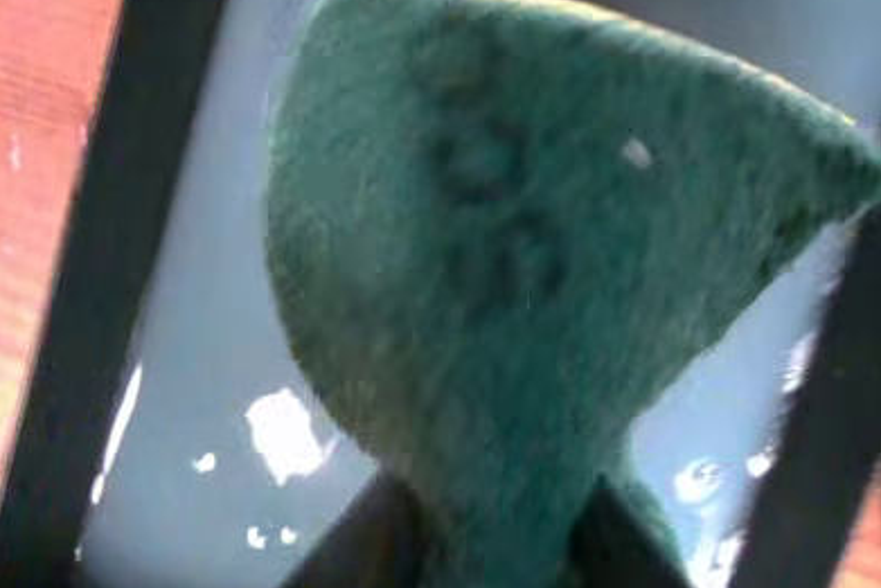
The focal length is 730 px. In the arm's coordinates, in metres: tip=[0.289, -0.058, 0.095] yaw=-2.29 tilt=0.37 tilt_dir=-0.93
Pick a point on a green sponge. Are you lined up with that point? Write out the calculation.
Green sponge: pixel (557, 181)
Going straight down, the gripper lands at: (480, 504)
Offset right in the picture ≈ 0.008 m
Offset up in the picture ≈ 0.042 m
Picture right, in the arm's axes = (cos(yaw), sin(yaw)) = (cos(-2.29), sin(-2.29)) = (-0.659, -0.752)
Picture up, in the arm's axes = (-sin(yaw), cos(yaw)) = (0.752, -0.659)
Move = offset right × picture right + offset up × picture up = 0.008 × (-0.659, -0.752) + 0.042 × (0.752, -0.659) = (0.026, -0.034) m
New position = tip + move = (0.289, -0.058) + (0.026, -0.034) = (0.315, -0.092) m
Length of the move = √(0.026² + (-0.034)²) = 0.043 m
Lined up (within 0.02 m)? 0.043 ≥ 0.02, so no
